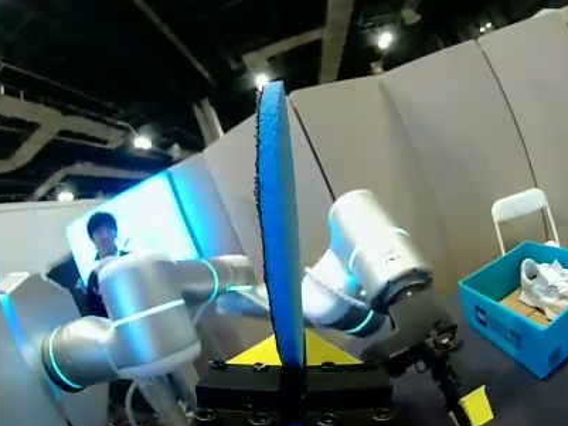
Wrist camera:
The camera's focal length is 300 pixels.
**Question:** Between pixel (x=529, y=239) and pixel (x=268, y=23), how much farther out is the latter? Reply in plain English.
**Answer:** Something like 2.41 m.

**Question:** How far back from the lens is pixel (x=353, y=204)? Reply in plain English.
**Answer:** The camera is 0.45 m from pixel (x=353, y=204).

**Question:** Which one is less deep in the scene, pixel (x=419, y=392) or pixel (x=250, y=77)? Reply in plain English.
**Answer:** That's pixel (x=419, y=392).

